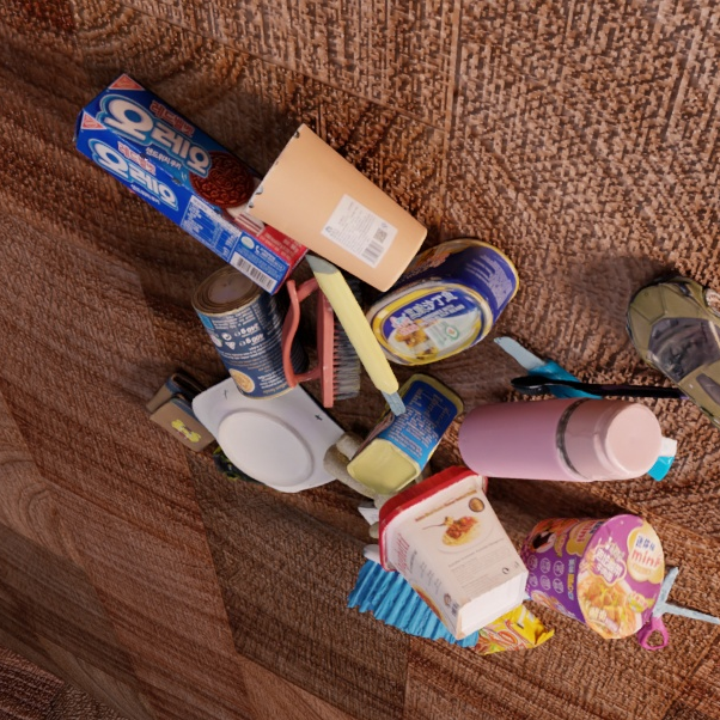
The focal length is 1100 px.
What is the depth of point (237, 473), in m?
1.267
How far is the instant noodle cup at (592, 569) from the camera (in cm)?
101.4
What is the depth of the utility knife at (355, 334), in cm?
89.8
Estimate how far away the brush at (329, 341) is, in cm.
95.5
